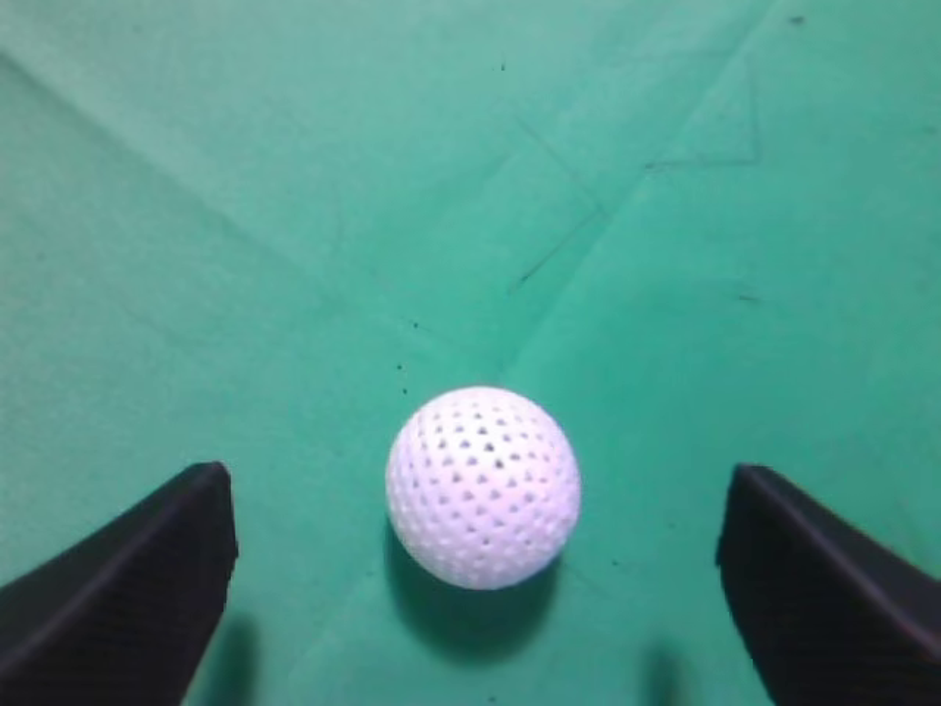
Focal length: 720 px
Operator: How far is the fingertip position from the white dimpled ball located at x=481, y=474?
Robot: 13mm
